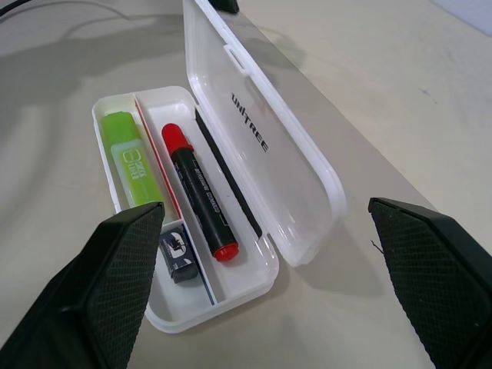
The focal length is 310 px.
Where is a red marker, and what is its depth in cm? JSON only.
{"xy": [197, 192], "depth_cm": 21.2}
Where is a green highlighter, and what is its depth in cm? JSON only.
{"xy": [131, 159], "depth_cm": 22.2}
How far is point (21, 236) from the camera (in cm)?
18.6
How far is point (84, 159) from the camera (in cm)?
22.7
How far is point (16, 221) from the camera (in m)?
0.191
